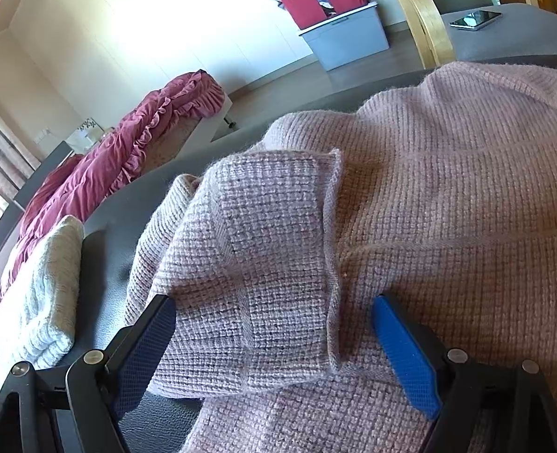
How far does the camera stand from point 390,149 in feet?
0.515

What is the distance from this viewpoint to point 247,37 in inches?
77.80

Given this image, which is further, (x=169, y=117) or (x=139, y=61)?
(x=139, y=61)

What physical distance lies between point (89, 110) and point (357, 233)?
11.824 ft

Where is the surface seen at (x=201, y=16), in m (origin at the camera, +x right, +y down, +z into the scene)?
(-0.622, -1.721, 1.844)

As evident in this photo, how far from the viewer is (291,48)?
201.2 centimetres

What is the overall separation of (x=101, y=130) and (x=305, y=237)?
11.604 ft

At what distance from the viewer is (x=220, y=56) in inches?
84.32

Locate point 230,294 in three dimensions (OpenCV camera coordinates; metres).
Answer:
(-0.019, 0.027, 0.112)

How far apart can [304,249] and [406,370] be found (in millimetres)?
58

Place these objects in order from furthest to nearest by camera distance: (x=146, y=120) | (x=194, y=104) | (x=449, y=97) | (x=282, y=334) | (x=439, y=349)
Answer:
(x=194, y=104) > (x=146, y=120) > (x=449, y=97) > (x=282, y=334) > (x=439, y=349)

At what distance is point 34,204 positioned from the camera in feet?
5.819

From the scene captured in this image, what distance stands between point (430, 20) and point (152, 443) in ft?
1.896

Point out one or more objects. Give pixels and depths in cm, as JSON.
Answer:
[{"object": "grey bin", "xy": [346, 34], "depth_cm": 155.0}, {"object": "pink knit sweater", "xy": [463, 212], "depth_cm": 11.4}, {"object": "dark table", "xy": [108, 273], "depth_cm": 29.7}, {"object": "tablet", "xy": [475, 20], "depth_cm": 40.4}, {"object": "folded-over sleeve", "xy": [257, 263], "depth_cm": 11.1}, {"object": "folded white knit", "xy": [42, 301], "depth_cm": 25.7}]

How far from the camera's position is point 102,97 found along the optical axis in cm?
250.1

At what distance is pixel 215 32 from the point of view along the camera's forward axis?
1965mm

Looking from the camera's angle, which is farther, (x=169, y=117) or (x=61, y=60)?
(x=61, y=60)

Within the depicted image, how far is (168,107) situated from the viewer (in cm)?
131.2
